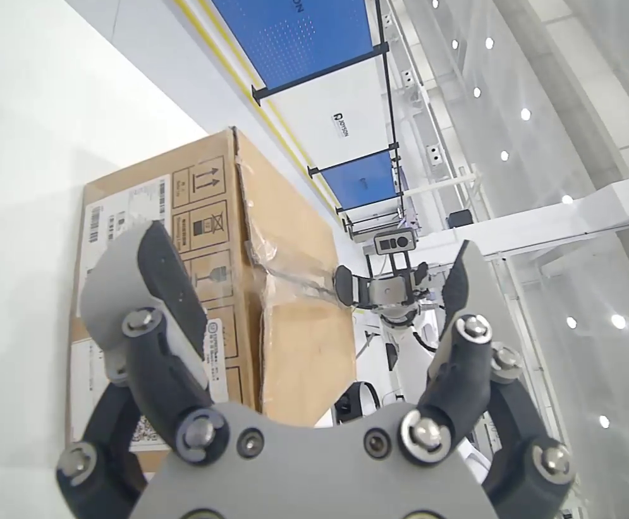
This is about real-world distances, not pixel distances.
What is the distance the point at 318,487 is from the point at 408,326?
465 millimetres

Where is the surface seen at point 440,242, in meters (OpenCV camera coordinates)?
(2.692, -0.365, 6.409)

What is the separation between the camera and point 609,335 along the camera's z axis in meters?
5.567

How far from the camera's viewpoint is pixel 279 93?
2.476 meters

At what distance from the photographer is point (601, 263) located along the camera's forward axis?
5.569m

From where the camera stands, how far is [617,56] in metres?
4.316

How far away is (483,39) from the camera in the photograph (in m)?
6.188

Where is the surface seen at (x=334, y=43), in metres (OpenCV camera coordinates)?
(0.144, -1.586, 2.060)

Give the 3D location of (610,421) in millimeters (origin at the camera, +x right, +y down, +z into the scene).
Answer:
(5734, 3180, 5606)

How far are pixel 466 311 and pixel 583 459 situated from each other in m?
9.114

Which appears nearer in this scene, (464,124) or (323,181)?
(323,181)

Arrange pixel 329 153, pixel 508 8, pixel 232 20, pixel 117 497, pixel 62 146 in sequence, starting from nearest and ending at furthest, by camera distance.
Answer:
pixel 117 497
pixel 62 146
pixel 232 20
pixel 329 153
pixel 508 8

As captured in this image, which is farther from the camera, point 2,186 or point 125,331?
point 2,186

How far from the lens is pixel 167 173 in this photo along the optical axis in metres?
0.241

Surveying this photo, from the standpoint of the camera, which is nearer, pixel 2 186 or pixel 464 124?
pixel 2 186

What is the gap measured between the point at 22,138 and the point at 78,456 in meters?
0.281

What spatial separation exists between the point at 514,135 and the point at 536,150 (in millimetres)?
561

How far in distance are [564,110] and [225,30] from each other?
645.0 centimetres

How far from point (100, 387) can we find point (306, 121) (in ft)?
9.745

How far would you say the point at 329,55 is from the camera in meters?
2.146

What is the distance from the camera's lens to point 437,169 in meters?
6.950

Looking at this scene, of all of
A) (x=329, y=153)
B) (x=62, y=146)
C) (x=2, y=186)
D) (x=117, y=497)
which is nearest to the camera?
(x=117, y=497)

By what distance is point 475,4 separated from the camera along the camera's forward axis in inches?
237.57
